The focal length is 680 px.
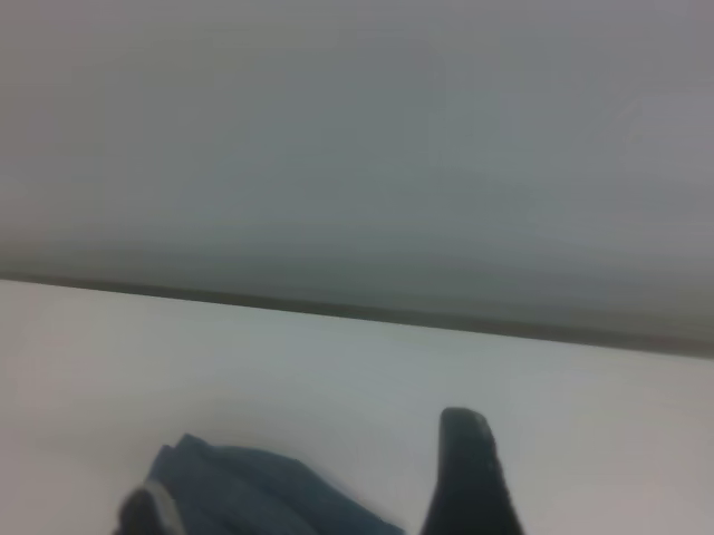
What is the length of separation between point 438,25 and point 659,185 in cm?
23.6

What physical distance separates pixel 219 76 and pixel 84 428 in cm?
42.3

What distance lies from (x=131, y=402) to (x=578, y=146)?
1.783 ft

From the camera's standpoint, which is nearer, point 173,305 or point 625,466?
point 625,466

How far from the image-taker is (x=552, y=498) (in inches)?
23.75

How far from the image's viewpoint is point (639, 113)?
526mm

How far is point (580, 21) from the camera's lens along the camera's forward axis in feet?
1.56

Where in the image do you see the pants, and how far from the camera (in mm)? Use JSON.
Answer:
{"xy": [256, 490], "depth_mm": 660}

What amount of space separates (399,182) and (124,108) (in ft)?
0.95

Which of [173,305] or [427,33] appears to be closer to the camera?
[427,33]

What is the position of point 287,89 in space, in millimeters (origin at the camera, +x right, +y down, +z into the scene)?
(-57, -165, 607)

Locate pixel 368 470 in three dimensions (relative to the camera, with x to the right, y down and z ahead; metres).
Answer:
(0.017, 0.191, 0.657)

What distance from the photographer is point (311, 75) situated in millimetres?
585

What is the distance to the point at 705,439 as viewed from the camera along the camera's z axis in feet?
1.97

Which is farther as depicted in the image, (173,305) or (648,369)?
(173,305)

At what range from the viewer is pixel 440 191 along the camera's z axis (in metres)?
0.66

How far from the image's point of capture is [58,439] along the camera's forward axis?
2.514ft

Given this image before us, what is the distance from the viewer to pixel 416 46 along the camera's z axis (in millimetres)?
529
